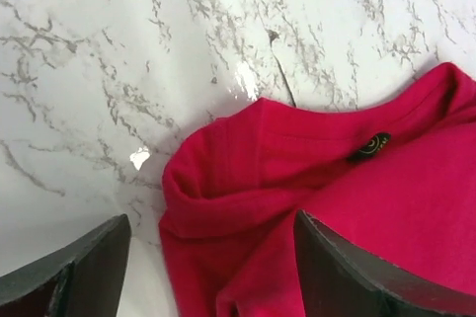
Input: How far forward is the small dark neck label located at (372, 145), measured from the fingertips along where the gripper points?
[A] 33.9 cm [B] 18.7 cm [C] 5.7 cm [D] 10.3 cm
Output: [C]
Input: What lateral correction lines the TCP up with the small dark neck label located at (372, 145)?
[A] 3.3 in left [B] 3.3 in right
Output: [B]
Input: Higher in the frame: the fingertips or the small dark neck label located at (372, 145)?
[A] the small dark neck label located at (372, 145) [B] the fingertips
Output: [A]
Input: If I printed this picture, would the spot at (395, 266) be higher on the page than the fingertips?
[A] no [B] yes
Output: [A]
